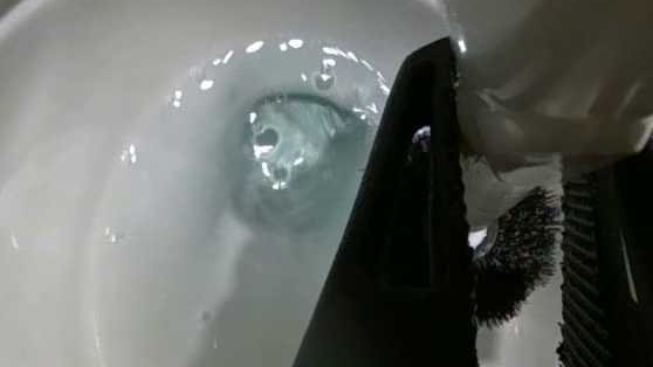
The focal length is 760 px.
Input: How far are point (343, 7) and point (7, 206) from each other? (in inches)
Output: 6.7 in
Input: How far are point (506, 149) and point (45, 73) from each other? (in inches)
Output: 10.8 in
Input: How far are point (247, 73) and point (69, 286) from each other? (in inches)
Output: 5.2 in
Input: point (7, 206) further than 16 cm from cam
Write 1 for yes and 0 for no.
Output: 1
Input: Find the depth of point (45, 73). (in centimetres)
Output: 33.1 cm
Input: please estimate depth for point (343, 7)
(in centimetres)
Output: 34.6 cm
